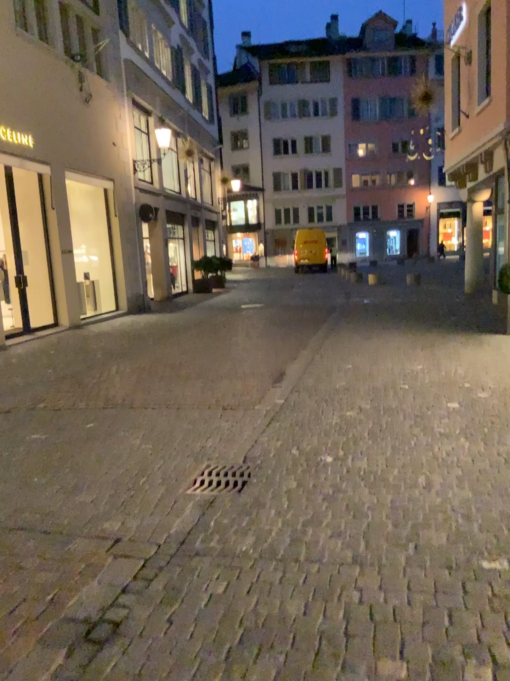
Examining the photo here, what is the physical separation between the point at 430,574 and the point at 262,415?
2676mm

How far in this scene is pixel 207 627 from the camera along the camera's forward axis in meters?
2.11

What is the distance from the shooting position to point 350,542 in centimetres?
264

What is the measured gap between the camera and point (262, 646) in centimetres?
198

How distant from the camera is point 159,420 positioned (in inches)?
192

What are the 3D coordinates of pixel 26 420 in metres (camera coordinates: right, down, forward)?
(-2.02, 0.77, 5.00)

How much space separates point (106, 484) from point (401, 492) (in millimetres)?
1800

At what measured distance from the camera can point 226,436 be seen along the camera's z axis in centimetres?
442

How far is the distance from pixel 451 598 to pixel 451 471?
131 centimetres

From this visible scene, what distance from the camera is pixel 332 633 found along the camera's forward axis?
2.03 metres

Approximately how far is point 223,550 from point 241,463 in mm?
1165

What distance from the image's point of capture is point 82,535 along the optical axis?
2.91 meters

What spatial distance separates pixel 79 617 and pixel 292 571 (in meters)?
0.89

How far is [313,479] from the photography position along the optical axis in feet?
11.3

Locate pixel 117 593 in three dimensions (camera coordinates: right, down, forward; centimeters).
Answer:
(-58, 110, 238)

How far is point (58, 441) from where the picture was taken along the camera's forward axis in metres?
4.39

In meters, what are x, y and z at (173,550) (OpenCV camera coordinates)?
(-0.39, 1.04, 2.70)
